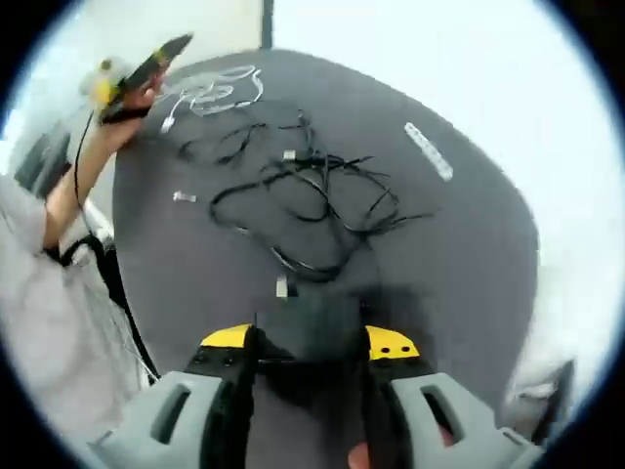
the spot at pixel (187,174) or the spot at pixel (143,297) nearer camera ... the spot at pixel (143,297)
the spot at pixel (217,241) depth estimate ... 15.3 cm
the spot at pixel (369,117) camera distance ... 30.0 cm
the spot at pixel (225,197) camera depth ... 17.5 cm
measured distance the spot at pixel (211,76) to the spot at pixel (143,297) ... 52.3 cm
distance from camera to the spot at pixel (211,76) ... 36.3 cm
the spot at pixel (455,146) camera range ... 32.3 cm
